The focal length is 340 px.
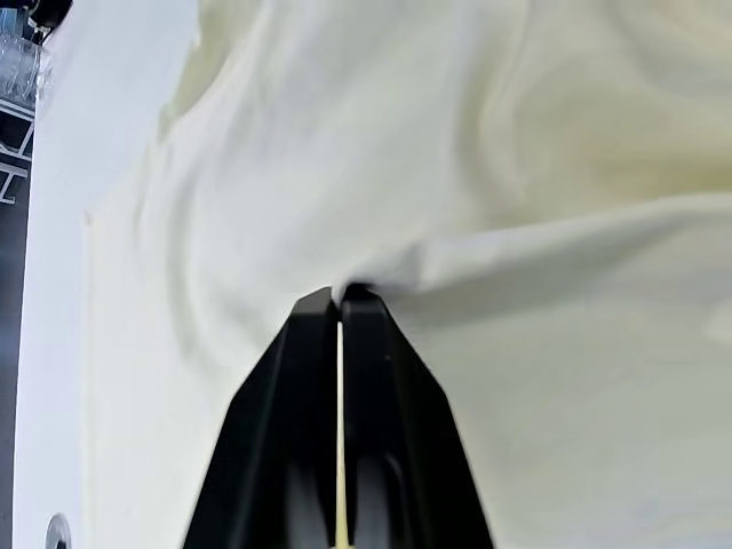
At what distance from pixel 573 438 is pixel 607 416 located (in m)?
0.010

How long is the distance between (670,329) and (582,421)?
3.2cm

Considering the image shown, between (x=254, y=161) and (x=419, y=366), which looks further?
(x=254, y=161)

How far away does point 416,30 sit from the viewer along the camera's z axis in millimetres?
142

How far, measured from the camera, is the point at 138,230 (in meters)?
0.274

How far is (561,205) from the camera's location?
4.01 inches

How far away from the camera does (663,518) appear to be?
81 millimetres

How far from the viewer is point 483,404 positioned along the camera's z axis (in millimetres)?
106

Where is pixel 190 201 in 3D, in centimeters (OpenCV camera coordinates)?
(-11.6, -5.9, 23.2)

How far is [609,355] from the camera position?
91 mm

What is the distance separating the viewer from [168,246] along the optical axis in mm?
241

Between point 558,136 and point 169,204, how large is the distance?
244mm

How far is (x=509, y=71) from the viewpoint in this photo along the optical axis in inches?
4.64

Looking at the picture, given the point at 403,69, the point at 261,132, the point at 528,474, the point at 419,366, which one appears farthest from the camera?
the point at 261,132

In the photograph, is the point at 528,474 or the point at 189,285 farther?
the point at 189,285

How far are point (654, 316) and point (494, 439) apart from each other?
2.13 inches

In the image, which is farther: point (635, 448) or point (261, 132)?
point (261, 132)

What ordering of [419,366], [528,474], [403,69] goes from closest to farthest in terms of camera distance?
[419,366] → [528,474] → [403,69]

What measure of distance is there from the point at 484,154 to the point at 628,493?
10.5cm

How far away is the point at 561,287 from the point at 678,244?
1.08 inches

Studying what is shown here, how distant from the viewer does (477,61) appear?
12.2 centimetres

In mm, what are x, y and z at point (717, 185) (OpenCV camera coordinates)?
(86, -25, 83)

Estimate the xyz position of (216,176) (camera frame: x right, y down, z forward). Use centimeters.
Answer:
(-9.2, -7.1, 21.7)
